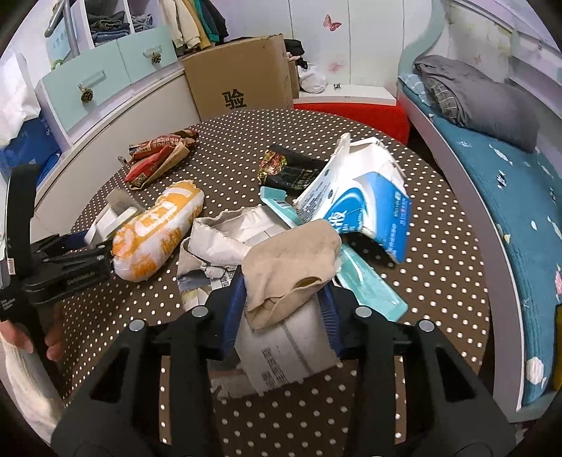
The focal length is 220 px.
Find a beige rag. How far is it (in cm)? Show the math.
Location: (285, 269)
Opposite edges: (247, 293), (340, 246)
Size in the image = √((340 − 247)² + (293 − 246)²) = 104 px
Real size ≈ 5.7 cm
Distance from the camera = focal length × real size / size in the image = 220 × 5.7 / 104 = 12.1 cm
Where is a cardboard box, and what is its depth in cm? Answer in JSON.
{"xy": [244, 73], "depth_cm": 79.7}
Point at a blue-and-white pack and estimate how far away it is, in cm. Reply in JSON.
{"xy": [358, 192], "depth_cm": 14.9}
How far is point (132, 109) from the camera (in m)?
0.572
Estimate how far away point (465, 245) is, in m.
0.143
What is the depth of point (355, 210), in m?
0.143
